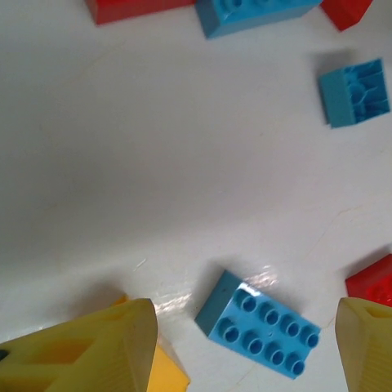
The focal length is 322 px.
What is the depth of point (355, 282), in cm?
20.8
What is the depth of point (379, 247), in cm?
22.6
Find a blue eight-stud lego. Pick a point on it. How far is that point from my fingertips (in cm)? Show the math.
Where the fingertips would meet: at (245, 314), depth ≈ 9.4 cm
Blue eight-stud lego: at (261, 326), depth ≈ 16.2 cm
Ahead = object depth - fingertip depth = 16.2 - 9.4 = 6.8 cm
Right of the fingertips ≈ 0.9 cm
Down from the fingertips ≈ 3.1 cm
Straight-line distance = √(ahead² + right² + down²) = √(6.8² + 0.9² + 3.1²) = 7.5 cm
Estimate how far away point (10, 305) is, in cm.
12.9
